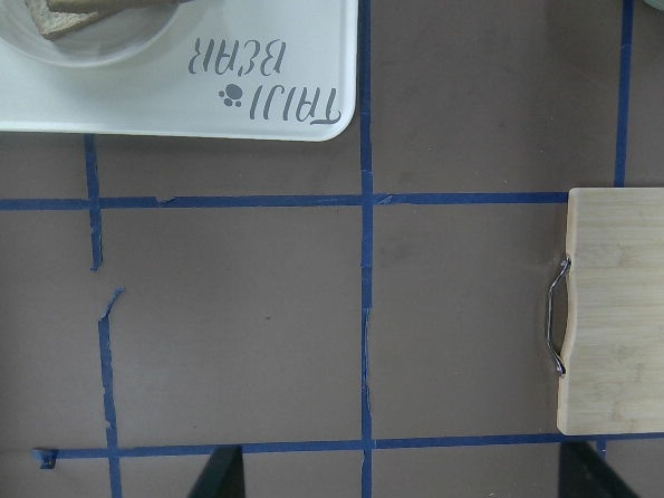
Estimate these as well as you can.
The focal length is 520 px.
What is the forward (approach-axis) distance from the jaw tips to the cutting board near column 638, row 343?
Roughly 0.326 m ahead of the tips.
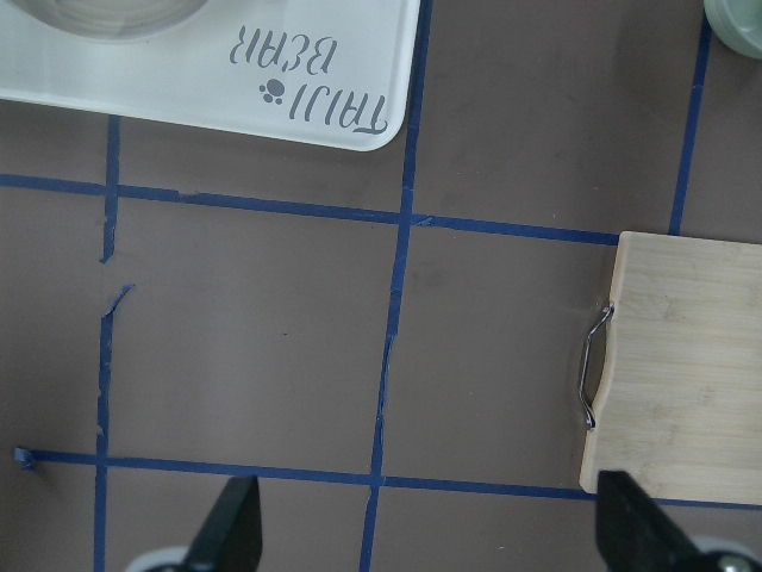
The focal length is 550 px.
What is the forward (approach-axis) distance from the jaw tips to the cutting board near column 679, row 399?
Roughly 0.321 m ahead of the tips.
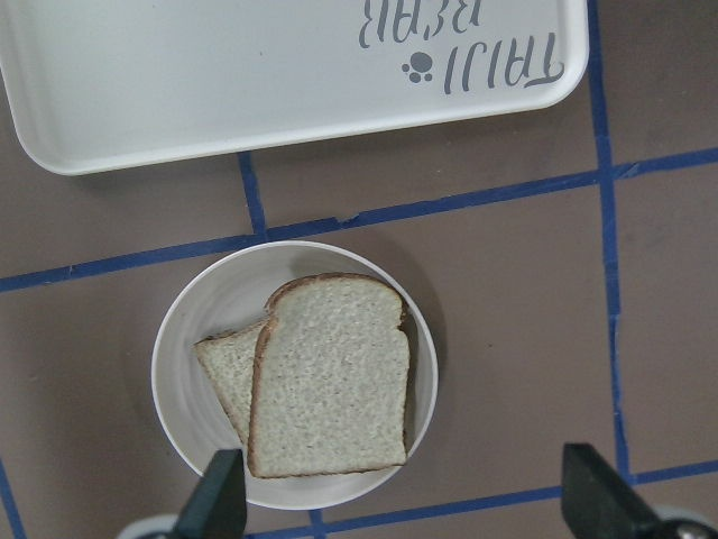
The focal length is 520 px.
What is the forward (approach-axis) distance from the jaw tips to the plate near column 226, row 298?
Roughly 0.210 m ahead of the tips.
